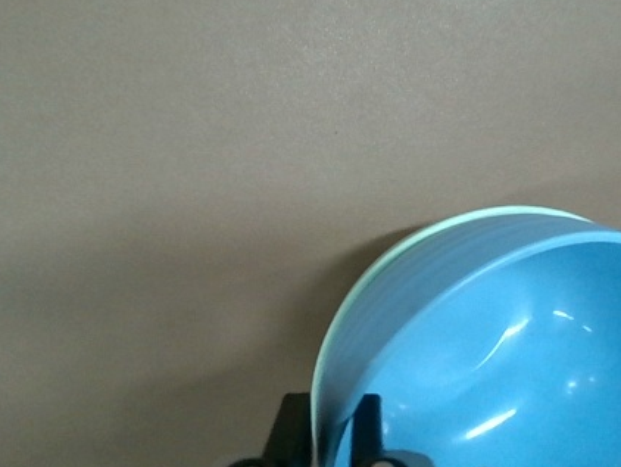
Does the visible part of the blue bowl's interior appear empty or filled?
Empty
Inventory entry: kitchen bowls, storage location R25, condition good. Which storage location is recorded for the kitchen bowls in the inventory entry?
R25
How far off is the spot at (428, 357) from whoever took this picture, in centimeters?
22.8 cm
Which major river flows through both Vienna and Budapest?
The Danube
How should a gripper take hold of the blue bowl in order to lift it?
Gently, by its rim
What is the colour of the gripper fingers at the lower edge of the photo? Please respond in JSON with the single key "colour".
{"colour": "black"}
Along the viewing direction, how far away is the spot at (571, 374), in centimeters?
21.8 cm
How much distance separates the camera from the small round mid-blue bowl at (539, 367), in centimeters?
22.4 cm
